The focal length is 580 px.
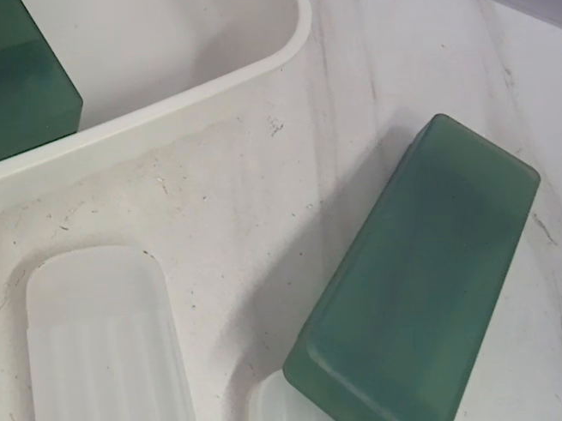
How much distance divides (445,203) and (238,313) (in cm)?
12.8

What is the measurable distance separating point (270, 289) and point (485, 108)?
0.689ft

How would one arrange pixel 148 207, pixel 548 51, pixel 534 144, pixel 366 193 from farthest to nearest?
pixel 548 51
pixel 534 144
pixel 366 193
pixel 148 207

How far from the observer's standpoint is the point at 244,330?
1.073 ft

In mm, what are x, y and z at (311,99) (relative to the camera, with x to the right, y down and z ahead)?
(17, -71, 414)

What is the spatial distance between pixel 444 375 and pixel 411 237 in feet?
0.226

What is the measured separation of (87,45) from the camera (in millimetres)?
376

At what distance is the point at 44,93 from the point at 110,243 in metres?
0.092

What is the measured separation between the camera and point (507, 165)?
0.394 meters

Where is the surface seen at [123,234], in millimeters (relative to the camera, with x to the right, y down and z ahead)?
(-91, 13, 327)

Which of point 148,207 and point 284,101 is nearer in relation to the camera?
point 148,207

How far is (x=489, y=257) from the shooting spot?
1.153ft

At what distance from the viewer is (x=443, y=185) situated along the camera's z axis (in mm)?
367

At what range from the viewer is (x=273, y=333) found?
1.089ft

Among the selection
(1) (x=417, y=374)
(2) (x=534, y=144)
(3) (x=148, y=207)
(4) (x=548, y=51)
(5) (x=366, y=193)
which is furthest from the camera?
(4) (x=548, y=51)

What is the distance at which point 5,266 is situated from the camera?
0.296 meters

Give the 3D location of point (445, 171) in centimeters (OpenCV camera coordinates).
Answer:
(8.8, -2.2, 37.3)

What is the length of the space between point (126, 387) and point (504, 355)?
0.691ft

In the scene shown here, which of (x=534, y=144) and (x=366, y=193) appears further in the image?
(x=534, y=144)

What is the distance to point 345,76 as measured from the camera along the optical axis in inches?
17.02

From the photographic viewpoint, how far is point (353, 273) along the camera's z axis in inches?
12.25

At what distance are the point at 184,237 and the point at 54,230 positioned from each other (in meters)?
0.076

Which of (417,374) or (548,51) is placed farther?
(548,51)
